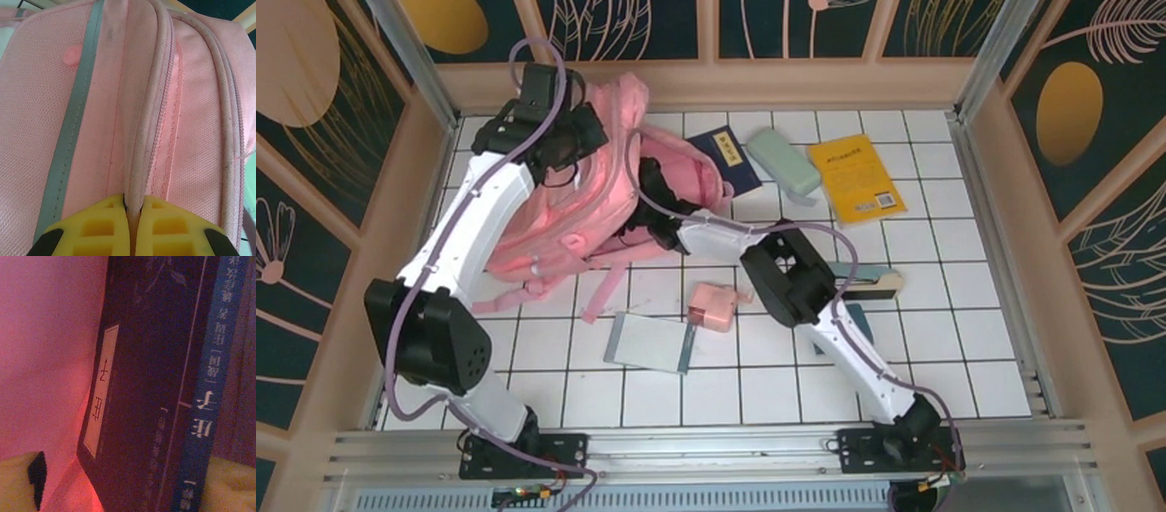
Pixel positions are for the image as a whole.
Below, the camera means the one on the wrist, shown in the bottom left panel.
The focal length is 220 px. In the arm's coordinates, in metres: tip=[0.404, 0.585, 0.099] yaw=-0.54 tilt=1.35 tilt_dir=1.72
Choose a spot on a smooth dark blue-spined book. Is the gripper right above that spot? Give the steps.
Smooth dark blue-spined book: at (149, 384)
Spot straight below the gripper: (126, 462)
Error right in the image: about 0.021 m
Error up in the image: about 0.029 m
Image right, in the arm's axes = (cos(yaw), sin(yaw)) = (cos(-0.54), sin(-0.54)) = (0.858, -0.514)
Image up, in the arm's axes = (-sin(yaw), cos(yaw)) = (0.514, 0.858)
Move = error right * image right + error up * image up = 0.021 * (0.858, -0.514) + 0.029 * (0.514, 0.858) = (0.033, 0.014) m
Goal = tip + move = (0.404, 0.585) + (0.033, 0.014) = (0.437, 0.599) m
Length of the move = sqrt(0.033^2 + 0.014^2) = 0.036 m
Lined up (within 0.02 m)? 0.036 >= 0.02, so no
